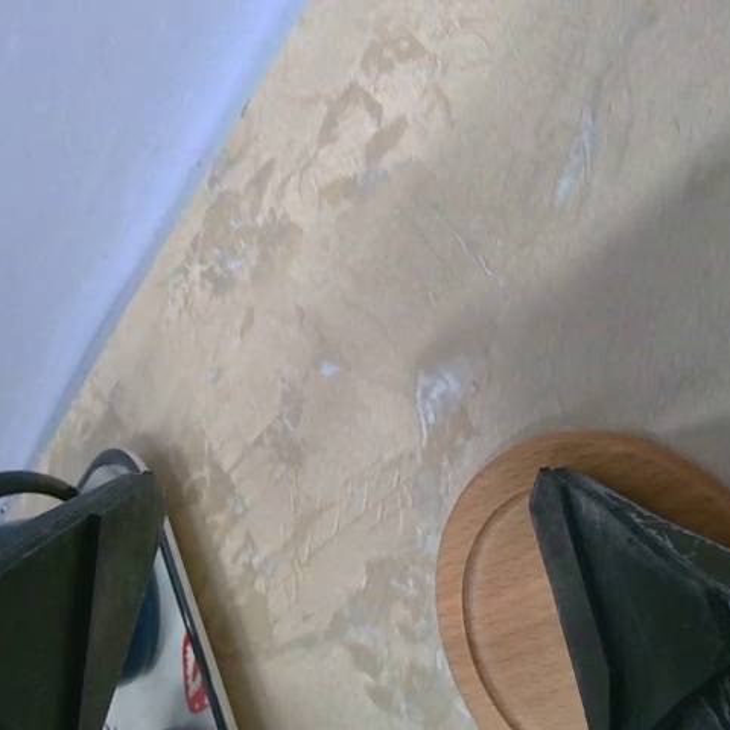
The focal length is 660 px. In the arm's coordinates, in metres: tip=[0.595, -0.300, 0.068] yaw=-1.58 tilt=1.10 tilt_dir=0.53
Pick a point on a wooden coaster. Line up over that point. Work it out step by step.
Wooden coaster: at (499, 586)
Where the gripper would land: (465, 468)
Error right in the picture ≈ 0.013 m
Error up in the picture ≈ -0.029 m
Picture right, in the arm's axes = (cos(yaw), sin(yaw)) = (cos(-1.58), sin(-1.58)) = (-0.009, -1.000)
Picture up, in the arm's axes = (-sin(yaw), cos(yaw)) = (1.000, -0.009)
Move = error right * picture right + error up * picture up = 0.013 * (-0.009, -1.000) + (-0.029) * (1.000, -0.009) = (-0.029, -0.013) m
New position = tip + move = (0.595, -0.300) + (-0.029, -0.013) = (0.566, -0.313) m
Length of the move = sqrt((-0.029)^2 + (-0.013)^2) = 0.032 m
Lined up before the move (within 0.02 m)? 0.032 >= 0.02, so no
